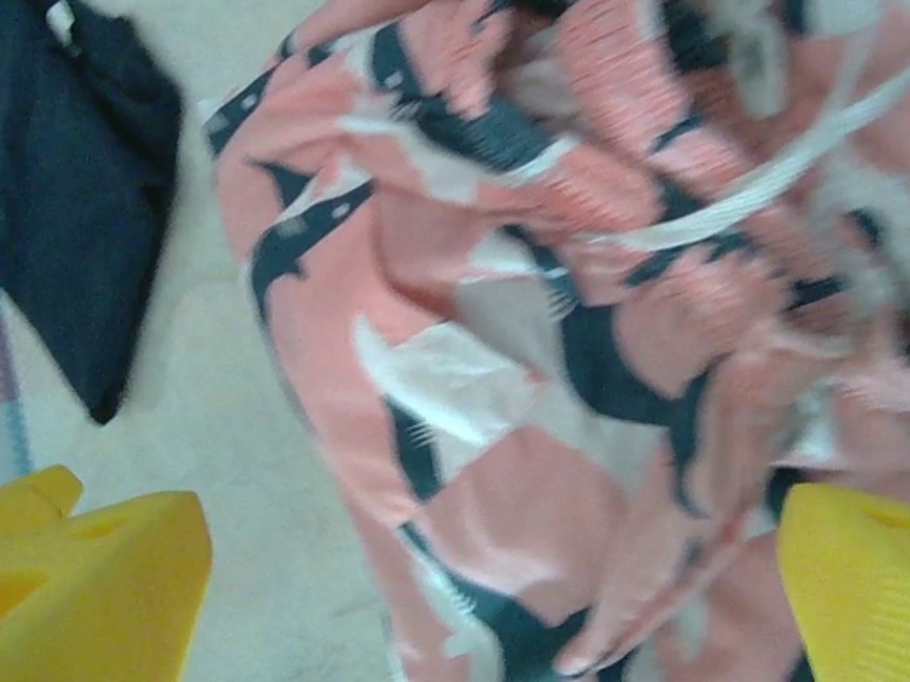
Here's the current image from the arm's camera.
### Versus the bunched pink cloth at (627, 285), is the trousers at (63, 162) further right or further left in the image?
left

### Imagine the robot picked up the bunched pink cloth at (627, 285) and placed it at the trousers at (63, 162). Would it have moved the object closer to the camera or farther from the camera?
farther

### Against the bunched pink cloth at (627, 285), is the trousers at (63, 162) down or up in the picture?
up

